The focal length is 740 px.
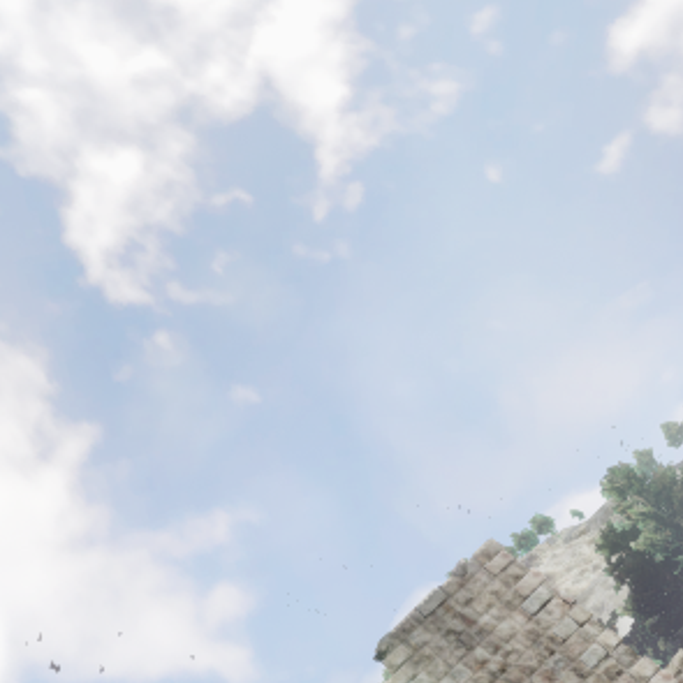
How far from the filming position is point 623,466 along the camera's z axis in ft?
174

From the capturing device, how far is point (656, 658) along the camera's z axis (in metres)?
58.3

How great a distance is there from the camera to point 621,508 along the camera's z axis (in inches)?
2045

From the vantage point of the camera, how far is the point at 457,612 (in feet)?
58.7

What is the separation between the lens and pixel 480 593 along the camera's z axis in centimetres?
1814

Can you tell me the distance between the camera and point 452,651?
17230mm

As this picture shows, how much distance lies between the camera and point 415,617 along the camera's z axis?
708 inches

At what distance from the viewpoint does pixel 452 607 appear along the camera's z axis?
59.1 feet
